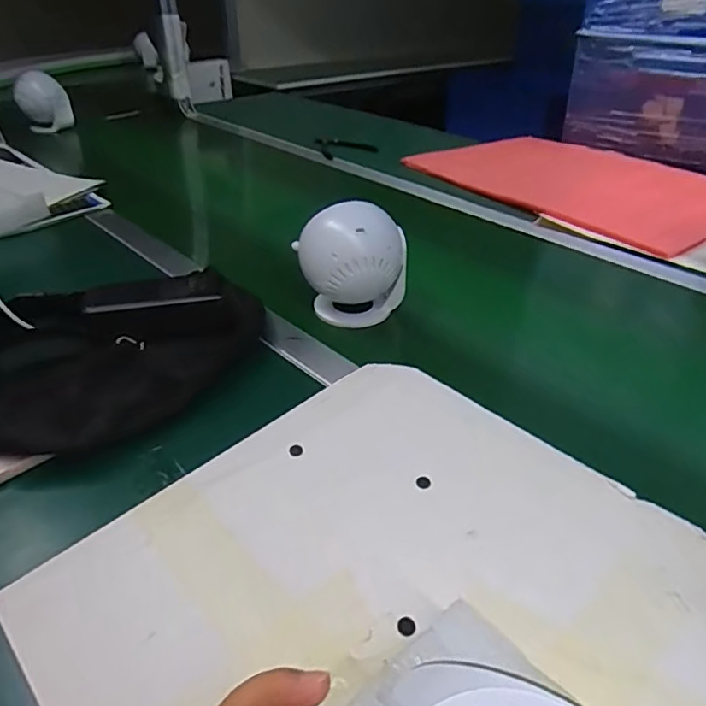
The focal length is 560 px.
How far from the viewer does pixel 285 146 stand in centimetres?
124.5

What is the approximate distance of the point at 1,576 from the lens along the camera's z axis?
1.235 feet

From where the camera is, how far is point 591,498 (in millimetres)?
401

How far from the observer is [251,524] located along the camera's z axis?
39.1 cm

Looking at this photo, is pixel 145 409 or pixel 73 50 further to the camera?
pixel 73 50

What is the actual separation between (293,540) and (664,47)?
1098 mm

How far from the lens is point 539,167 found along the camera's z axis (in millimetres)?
1025

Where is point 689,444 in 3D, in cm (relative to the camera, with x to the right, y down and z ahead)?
(75.0, 20.1, 123.5)

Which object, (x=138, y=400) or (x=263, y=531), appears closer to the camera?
(x=263, y=531)

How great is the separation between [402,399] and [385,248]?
163mm

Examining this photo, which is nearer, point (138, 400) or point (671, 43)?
point (138, 400)

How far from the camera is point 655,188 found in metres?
0.93

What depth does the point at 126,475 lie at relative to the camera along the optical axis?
43.6cm

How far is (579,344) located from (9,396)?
3.849 ft

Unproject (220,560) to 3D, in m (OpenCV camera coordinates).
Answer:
(-0.084, 0.132, 0.369)

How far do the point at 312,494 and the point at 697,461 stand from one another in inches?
44.61

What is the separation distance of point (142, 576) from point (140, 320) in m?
0.25

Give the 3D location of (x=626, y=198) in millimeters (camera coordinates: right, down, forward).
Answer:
(452, -255, 895)

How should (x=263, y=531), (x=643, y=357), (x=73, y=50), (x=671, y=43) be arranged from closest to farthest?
(x=263, y=531), (x=671, y=43), (x=643, y=357), (x=73, y=50)

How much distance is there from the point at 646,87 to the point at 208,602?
3.770 feet

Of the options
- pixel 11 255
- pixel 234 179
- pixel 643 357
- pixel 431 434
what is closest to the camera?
pixel 431 434

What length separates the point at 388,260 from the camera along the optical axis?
562 mm

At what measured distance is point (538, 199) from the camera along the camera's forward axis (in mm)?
902
